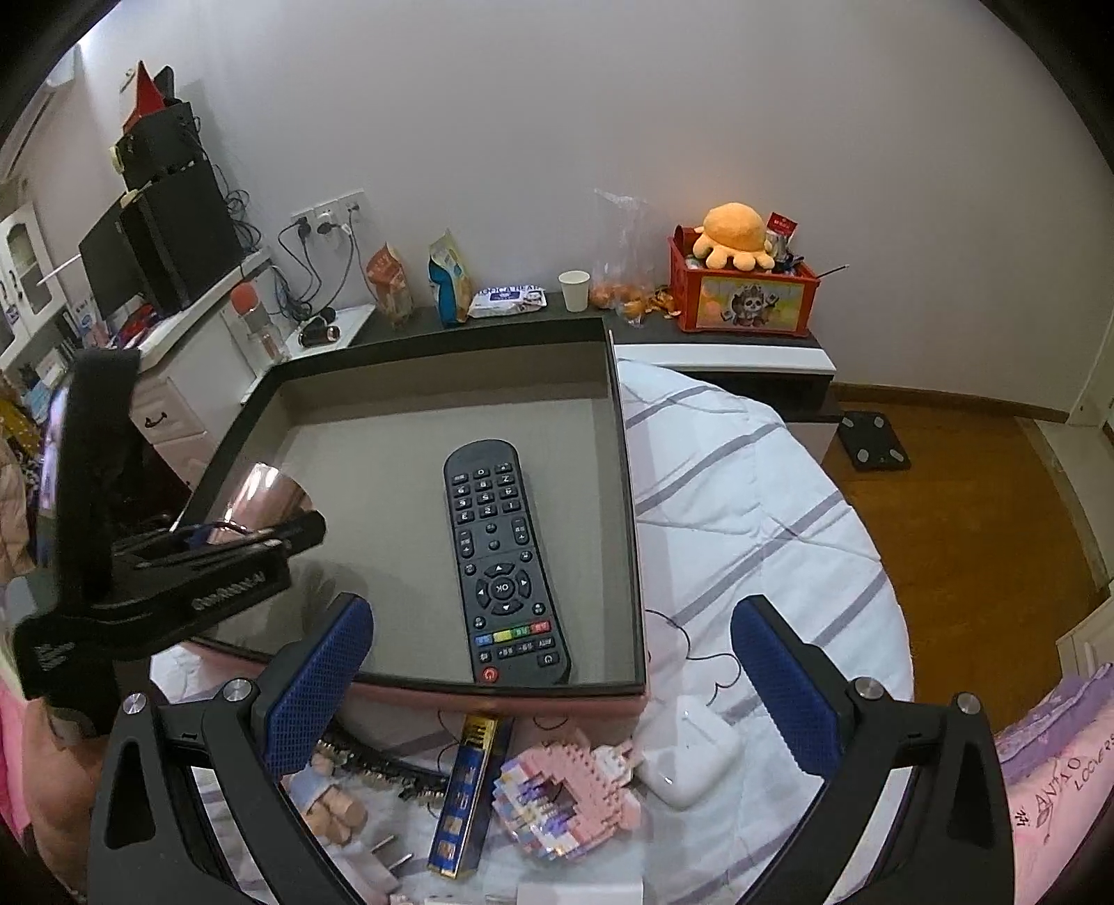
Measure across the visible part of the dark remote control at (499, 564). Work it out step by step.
Actual size ≈ 4.1 cm
Opposite edges: (458, 571), (540, 559)
Size in pixels = sqrt((540 - 458)^2 + (571 - 559)^2) = 83 px
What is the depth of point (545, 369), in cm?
30.0
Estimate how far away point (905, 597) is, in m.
0.790
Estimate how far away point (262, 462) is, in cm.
29.0
